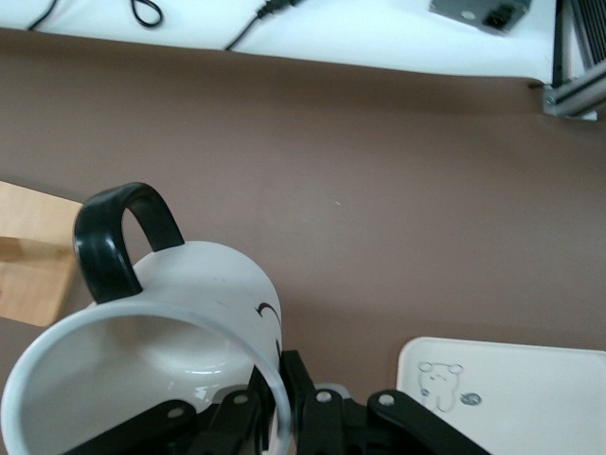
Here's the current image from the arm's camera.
Prompt: Of the black loop handle at (117,237) and the point at (310,430), which is a longer way from the camera?
Response: black loop handle at (117,237)

Prompt: Of the point at (570,399) and the white cup at (143,351), which is a longer way from the camera?
Response: point at (570,399)

Prompt: Of the point at (90,381) and the point at (31,89), which is a longer way from the camera?
Response: point at (31,89)

Prompt: Of the point at (469,56) and the point at (37,325), which is a longer way from the camera?
Response: point at (469,56)

Prompt: What depth does the camera see the point at (263,222) at? In m, please. Number only.
Response: 0.482

Prompt: So how far is the point at (37,325) from the white cup at (143,351)? In m, please. Number only.
Response: 0.349

Prompt: what's the real distance the point at (310,430) to the point at (90,381)
In m, please. Number only.
Response: 0.129

